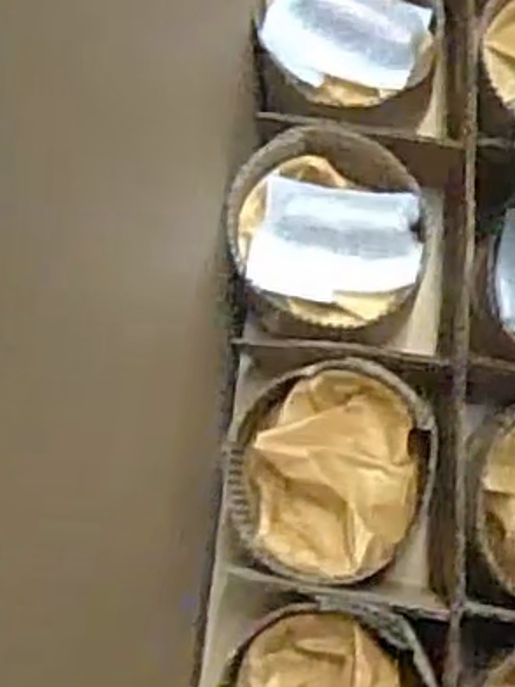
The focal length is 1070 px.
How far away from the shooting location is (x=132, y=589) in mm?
523

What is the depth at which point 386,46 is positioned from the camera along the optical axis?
469mm

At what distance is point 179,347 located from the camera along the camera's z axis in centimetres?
53.8

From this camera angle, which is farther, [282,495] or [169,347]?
[169,347]

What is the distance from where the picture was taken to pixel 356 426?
0.442 meters

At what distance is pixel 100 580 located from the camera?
521 millimetres

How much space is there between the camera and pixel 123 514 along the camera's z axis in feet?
1.737

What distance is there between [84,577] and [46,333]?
115 mm

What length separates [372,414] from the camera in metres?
0.446

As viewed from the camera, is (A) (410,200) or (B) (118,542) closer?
(A) (410,200)

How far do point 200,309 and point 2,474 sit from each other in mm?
120

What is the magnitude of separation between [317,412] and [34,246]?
0.539 ft

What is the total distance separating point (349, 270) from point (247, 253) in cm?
4.4

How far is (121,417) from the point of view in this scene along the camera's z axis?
1.746 ft

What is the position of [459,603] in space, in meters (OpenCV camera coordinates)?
(0.078, 0.099, 0.419)

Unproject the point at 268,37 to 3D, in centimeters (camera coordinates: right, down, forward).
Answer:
(0.5, -13.6, 47.1)

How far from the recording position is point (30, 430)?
0.523 metres

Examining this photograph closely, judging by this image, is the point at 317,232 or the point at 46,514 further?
the point at 46,514

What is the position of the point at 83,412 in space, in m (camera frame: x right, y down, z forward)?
(-0.083, 0.033, 0.528)

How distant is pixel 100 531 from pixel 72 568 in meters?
0.021

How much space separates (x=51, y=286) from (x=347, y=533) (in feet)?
0.612
